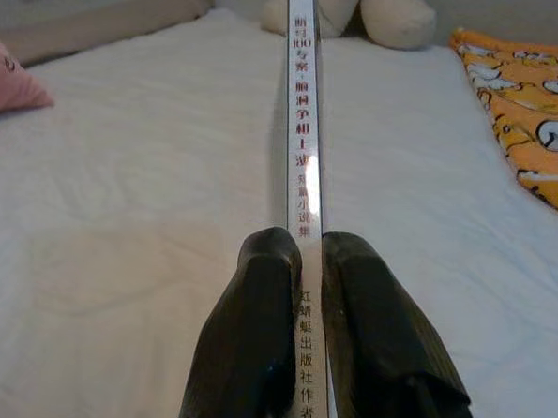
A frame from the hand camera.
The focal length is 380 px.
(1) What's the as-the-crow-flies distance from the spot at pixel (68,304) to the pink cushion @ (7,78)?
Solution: 38.8 cm
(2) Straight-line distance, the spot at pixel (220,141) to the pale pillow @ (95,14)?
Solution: 55.4 cm
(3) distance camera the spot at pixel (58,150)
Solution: 46.9 cm
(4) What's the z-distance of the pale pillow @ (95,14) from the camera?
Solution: 82.7 cm
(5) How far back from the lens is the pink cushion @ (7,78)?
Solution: 50.8 cm
